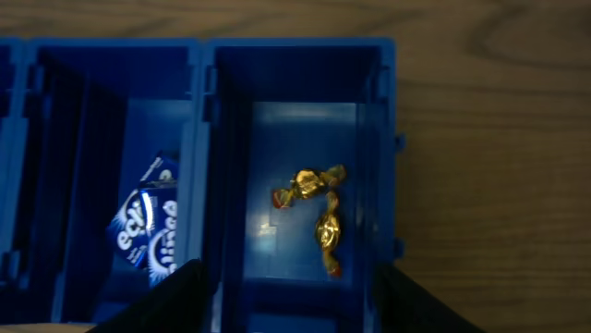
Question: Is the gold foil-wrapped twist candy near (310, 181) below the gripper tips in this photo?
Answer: no

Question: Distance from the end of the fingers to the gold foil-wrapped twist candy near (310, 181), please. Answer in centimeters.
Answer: about 11.9 cm

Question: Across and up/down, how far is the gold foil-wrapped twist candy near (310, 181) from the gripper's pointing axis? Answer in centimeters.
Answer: 1.0 cm to the right / 3.6 cm down

